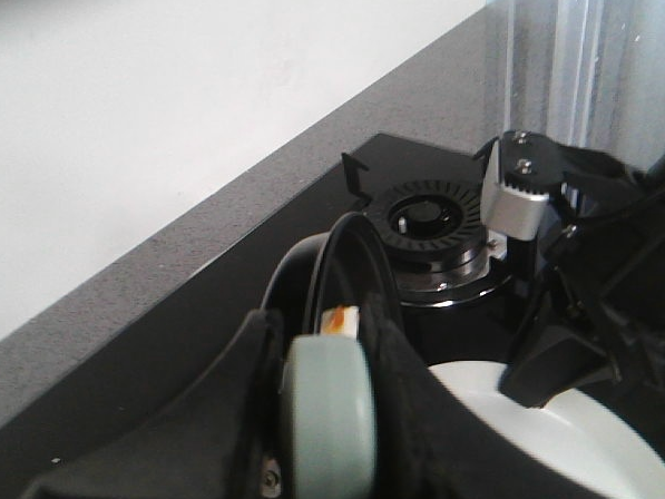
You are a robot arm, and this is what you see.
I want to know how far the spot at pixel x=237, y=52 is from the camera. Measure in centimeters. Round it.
62 centimeters.
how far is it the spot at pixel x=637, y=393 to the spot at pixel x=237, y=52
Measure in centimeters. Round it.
53 centimeters.
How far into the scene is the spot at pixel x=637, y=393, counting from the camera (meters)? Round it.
0.23 meters.
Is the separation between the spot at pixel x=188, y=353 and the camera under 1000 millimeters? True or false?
True.
